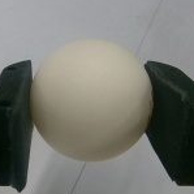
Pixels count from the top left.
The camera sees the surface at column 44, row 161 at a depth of 15.4cm.
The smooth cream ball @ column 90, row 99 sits 7.0cm from the camera.
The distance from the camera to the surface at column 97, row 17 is 23.9cm.
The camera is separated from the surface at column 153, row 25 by 25.0cm.
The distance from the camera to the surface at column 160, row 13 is 26.2cm.
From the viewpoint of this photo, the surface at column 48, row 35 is 21.3cm away.
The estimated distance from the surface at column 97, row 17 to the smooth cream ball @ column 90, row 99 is 18.1cm.
